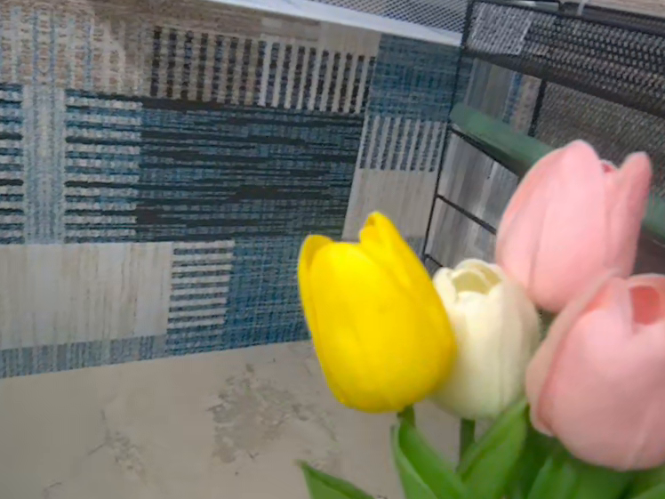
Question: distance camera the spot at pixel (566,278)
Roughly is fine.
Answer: Approx. 6 inches.

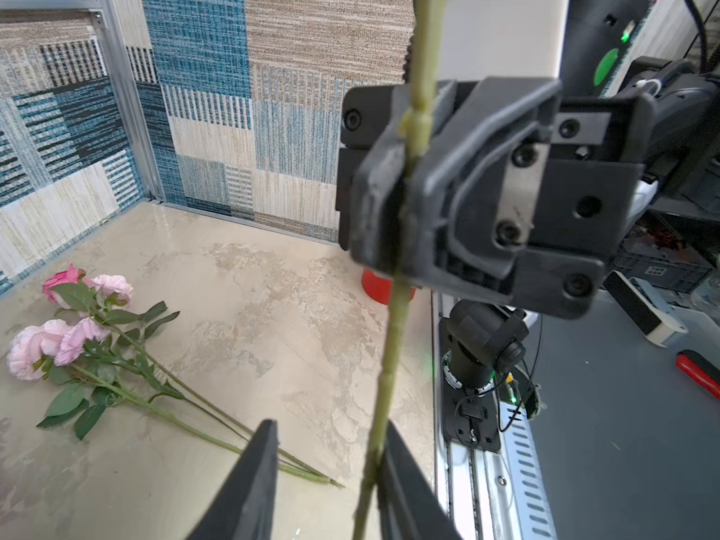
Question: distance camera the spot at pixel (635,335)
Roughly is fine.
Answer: Approx. 25 inches.

